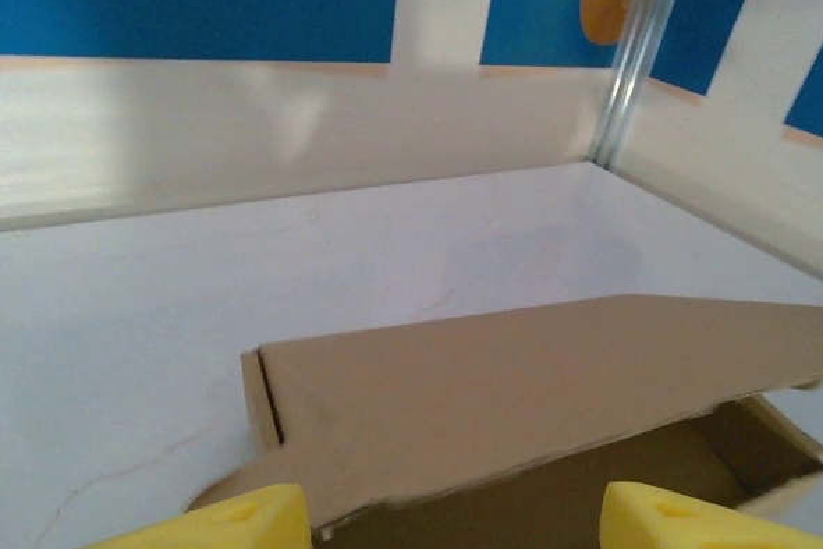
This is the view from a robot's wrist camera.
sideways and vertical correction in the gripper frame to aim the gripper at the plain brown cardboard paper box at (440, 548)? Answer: Left: 1 cm and down: 15 cm.
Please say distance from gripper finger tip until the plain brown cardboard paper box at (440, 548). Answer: About 20 cm.
